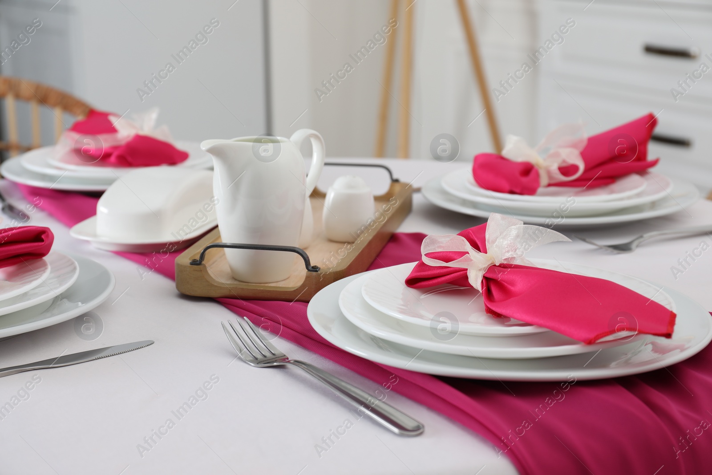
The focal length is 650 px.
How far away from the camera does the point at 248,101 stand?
3.15 metres

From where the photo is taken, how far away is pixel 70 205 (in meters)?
1.07

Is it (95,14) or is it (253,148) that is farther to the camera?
(95,14)

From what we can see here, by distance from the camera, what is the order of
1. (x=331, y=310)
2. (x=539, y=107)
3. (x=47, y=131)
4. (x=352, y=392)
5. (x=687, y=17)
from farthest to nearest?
(x=47, y=131) > (x=539, y=107) > (x=687, y=17) > (x=331, y=310) > (x=352, y=392)

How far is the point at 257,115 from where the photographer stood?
3186mm

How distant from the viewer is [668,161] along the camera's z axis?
2268 millimetres

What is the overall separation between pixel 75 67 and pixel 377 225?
8.98ft

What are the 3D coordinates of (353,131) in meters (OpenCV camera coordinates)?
(-0.02, -0.56, 3.41)

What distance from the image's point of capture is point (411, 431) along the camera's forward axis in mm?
466

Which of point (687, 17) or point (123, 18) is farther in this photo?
point (123, 18)

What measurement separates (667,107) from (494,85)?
0.93 metres

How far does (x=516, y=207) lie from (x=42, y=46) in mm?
3228

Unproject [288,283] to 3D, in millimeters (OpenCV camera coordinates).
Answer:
(-79, 54, 766)

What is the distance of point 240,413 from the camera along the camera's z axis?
19.8 inches

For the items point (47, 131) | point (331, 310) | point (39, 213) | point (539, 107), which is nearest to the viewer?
point (331, 310)

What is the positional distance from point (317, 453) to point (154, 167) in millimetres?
683

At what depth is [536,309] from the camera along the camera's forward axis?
20.8 inches

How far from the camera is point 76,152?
3.97 ft

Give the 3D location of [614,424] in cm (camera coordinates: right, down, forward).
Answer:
(19, 14, 47)

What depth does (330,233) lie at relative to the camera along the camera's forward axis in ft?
3.01

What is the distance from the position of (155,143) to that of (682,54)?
173 cm

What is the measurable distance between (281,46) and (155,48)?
1.90 feet

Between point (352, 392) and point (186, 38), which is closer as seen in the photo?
point (352, 392)
